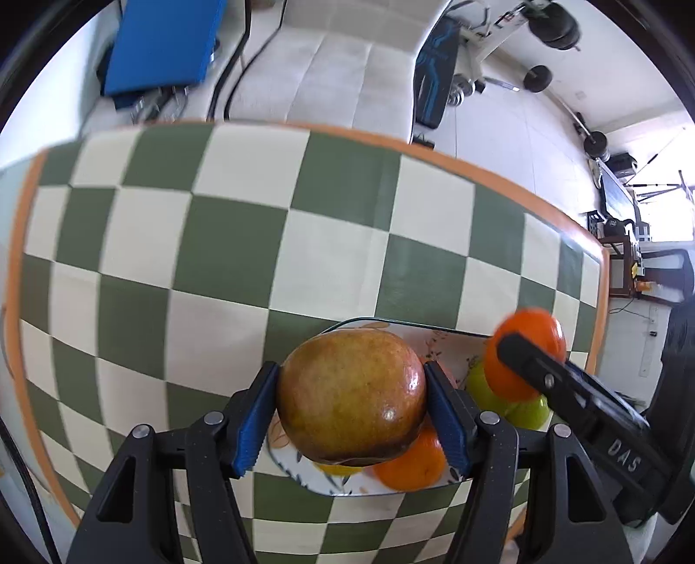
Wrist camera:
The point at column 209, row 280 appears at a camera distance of 17.9 cm.
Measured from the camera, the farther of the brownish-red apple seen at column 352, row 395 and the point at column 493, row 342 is the point at column 493, row 342.
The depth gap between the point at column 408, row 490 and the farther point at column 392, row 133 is 34.1 cm.
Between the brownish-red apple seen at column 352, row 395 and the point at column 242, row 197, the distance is 16.4 cm.
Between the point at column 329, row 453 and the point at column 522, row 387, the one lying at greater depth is the point at column 522, row 387.
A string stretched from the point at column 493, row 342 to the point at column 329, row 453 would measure 11.0 cm.
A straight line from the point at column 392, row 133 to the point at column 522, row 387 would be 56.3 cm long.
